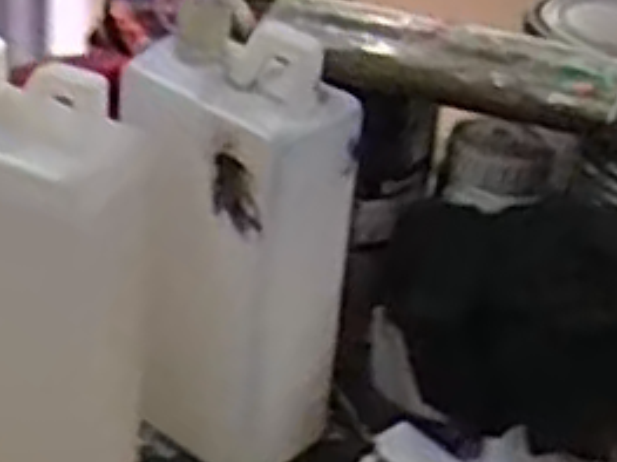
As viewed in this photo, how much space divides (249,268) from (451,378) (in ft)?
0.375

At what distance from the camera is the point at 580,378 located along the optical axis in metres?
0.608

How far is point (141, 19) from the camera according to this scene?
75.4 centimetres

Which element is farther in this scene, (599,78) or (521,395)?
(599,78)

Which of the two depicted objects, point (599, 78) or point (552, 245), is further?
point (599, 78)

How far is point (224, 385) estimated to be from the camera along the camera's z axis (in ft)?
2.092

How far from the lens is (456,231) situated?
0.591 m

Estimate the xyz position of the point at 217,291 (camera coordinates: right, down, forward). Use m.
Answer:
(-0.042, 0.028, 0.603)

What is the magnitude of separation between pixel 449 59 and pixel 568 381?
7.51 inches

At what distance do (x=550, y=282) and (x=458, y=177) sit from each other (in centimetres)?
17.7

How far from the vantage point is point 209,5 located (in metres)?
0.585

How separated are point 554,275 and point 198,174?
16.6 centimetres

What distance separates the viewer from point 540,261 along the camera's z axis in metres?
0.598

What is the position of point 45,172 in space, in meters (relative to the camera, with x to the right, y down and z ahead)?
(-0.105, -0.024, 0.528)

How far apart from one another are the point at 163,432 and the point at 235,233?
0.474ft

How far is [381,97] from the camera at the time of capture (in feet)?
2.387

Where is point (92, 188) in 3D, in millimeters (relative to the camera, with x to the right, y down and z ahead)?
(-87, -17, 535)

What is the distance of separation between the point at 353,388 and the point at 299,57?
0.216 meters

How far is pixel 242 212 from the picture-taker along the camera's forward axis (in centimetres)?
56.8

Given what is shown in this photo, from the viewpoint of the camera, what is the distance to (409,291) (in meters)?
0.610
